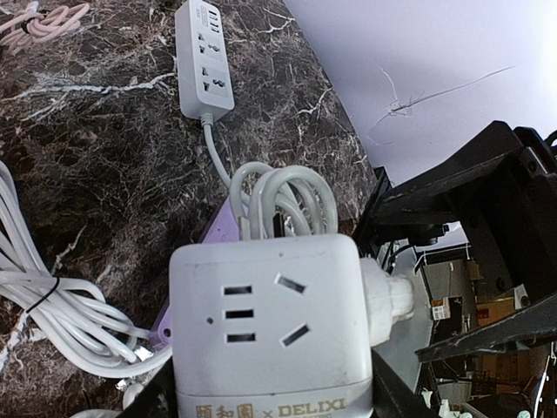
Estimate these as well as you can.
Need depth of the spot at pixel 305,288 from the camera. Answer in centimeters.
Its depth is about 7.6 cm.
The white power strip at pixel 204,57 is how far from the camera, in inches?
11.2 in from the camera.
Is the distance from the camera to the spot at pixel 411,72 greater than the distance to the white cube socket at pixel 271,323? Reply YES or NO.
YES.
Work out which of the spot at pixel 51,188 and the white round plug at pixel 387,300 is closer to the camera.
The white round plug at pixel 387,300, by the look of it.
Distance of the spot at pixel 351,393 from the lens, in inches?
Somewhere near 2.6 in.
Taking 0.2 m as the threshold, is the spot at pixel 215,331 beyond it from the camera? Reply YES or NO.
NO.
